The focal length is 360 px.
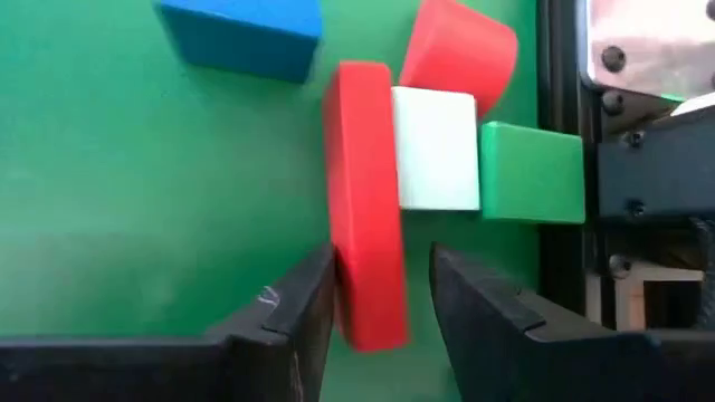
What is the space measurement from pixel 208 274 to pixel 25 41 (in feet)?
0.279

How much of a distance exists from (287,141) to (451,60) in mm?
59

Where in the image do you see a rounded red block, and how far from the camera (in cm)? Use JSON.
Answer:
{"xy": [460, 46], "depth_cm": 11.4}

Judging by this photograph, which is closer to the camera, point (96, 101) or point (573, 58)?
point (96, 101)

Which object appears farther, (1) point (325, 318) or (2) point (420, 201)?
(2) point (420, 201)

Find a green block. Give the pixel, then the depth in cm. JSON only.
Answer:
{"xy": [535, 172], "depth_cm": 11.8}

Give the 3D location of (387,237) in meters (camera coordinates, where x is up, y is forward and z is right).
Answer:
(-0.010, 0.099, 0.008)

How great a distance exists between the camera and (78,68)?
10.6 cm

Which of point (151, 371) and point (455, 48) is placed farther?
point (455, 48)

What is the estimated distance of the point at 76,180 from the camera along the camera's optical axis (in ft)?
0.340

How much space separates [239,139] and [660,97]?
145 mm

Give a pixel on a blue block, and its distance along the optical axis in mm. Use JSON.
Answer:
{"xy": [240, 35], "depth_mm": 94}

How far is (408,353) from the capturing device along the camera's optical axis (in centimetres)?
12.5

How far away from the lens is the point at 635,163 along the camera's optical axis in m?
0.108

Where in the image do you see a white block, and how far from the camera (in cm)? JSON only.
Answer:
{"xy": [436, 151], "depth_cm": 11.2}

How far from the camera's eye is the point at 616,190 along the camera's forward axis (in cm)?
11.4

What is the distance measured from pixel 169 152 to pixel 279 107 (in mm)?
37

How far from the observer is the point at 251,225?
0.378 ft

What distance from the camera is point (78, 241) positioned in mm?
103

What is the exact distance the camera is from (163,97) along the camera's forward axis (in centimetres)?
11.2

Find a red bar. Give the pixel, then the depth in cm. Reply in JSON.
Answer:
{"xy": [368, 190], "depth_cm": 9.9}

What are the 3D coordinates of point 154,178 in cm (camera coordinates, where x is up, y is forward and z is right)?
(0.7, 10.9, -6.1)
